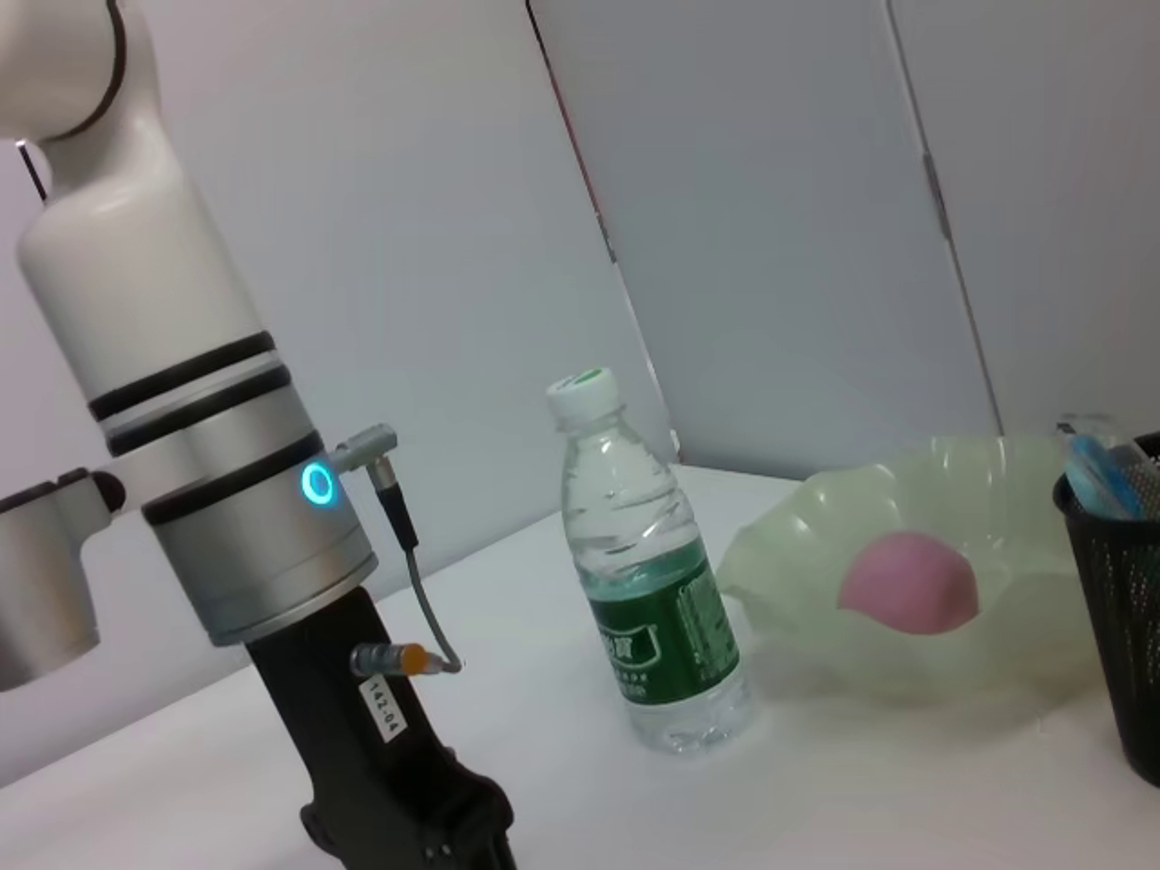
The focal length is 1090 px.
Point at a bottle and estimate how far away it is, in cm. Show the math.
Location: (629, 526)
Opposite edges: (580, 376), (703, 747)
Size in the image = sqrt((703 - 580)^2 + (747 - 376)^2) = 391 px
Actual size: about 17.9 cm
Distance = focal length * actual size / size in the image = 1090 * 17.9 / 391 = 49.9 cm
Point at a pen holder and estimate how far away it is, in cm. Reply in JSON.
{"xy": [1117, 551], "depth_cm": 35.6}
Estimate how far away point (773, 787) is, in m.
0.458
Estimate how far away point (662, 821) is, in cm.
46.1
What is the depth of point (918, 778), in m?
0.433
